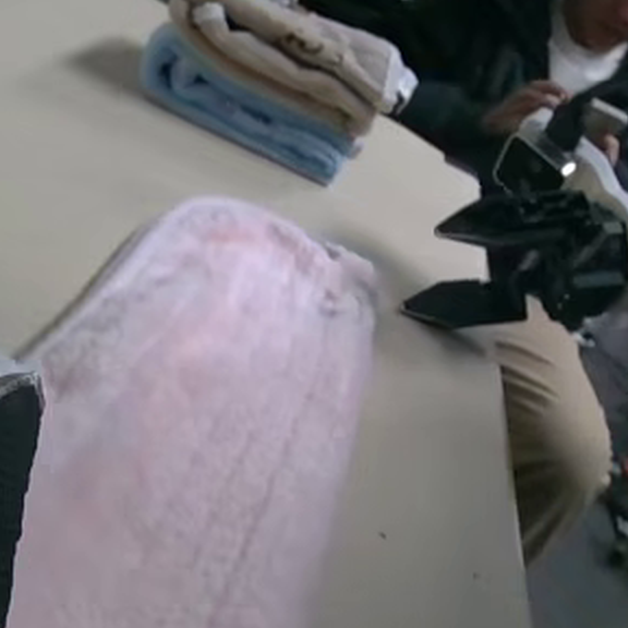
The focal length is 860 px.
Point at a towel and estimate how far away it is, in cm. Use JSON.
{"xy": [184, 83], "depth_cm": 57.5}
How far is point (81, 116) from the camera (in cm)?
50.0
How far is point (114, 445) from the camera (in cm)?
25.8
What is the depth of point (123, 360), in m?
0.295
